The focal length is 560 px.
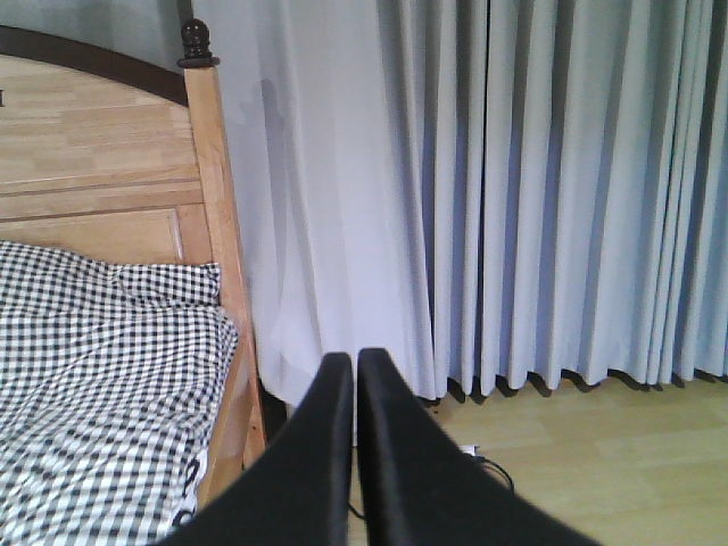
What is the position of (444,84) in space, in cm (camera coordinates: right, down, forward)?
(23.2, -41.3, 143.4)

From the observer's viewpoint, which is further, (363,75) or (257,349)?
(257,349)

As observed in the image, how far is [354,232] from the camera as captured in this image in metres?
1.441

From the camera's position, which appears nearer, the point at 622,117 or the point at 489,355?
the point at 622,117

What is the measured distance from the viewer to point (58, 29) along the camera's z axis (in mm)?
1267

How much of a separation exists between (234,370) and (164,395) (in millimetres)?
303

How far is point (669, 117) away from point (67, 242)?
1.549 m

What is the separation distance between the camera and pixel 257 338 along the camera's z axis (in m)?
1.450

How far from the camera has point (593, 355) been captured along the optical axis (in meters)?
1.734

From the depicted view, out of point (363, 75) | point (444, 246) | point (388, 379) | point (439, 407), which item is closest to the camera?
point (388, 379)

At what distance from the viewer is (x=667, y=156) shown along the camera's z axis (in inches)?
61.28

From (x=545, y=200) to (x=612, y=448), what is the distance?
693 millimetres

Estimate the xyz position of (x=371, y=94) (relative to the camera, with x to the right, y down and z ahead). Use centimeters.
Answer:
(4.5, -36.7, 135.7)

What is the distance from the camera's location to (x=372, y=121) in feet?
4.507

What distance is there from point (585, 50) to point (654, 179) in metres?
0.420

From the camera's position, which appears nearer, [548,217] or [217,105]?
[217,105]

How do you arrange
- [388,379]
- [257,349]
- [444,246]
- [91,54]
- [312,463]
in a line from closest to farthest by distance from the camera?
[312,463] → [388,379] → [91,54] → [257,349] → [444,246]

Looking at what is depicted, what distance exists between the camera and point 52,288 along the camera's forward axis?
3.860 feet

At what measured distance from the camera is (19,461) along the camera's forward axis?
0.749 metres

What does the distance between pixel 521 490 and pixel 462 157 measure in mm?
862

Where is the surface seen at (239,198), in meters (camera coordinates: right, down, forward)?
(-0.283, -0.125, 1.418)

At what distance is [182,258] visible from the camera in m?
1.331

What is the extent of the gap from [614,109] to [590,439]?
0.900m
